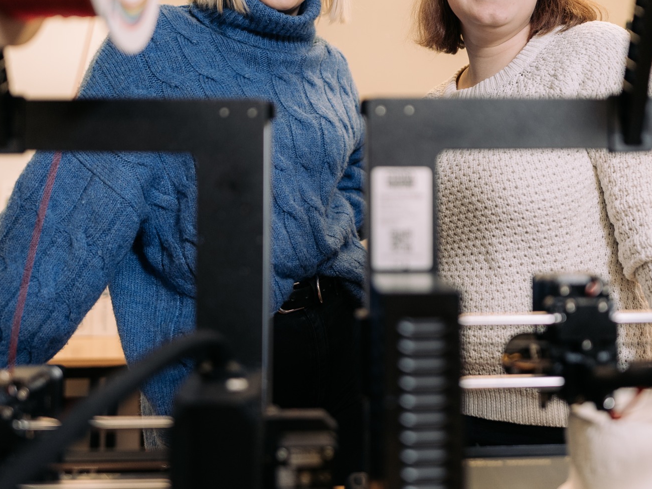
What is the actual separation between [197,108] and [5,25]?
0.56 feet

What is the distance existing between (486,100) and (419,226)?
13 cm

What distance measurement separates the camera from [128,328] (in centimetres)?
116

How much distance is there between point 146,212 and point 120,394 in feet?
2.11

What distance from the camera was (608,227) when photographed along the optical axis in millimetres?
1197

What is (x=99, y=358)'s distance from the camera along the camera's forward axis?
7.52 feet

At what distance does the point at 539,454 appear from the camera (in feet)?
2.56

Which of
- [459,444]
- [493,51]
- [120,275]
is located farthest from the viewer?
[493,51]

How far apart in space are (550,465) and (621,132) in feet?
1.11

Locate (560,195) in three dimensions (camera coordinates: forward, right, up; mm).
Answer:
(1160, 378, 80)

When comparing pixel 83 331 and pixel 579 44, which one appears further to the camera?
pixel 83 331

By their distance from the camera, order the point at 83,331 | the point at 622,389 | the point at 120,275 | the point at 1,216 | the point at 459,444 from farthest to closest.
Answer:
the point at 83,331, the point at 120,275, the point at 1,216, the point at 622,389, the point at 459,444

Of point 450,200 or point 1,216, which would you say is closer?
point 1,216

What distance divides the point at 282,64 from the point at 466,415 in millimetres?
674

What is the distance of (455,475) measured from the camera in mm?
502

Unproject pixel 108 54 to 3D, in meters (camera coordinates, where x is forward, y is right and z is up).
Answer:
(1.11, -0.33, 0.29)

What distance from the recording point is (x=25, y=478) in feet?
1.46

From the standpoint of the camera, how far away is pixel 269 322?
65 centimetres

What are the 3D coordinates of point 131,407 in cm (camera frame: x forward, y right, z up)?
(275, -70, -58)

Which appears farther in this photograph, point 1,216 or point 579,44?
point 579,44

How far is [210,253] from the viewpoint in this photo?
0.63 meters

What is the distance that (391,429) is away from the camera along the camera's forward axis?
49cm

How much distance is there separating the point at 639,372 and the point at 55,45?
109 inches
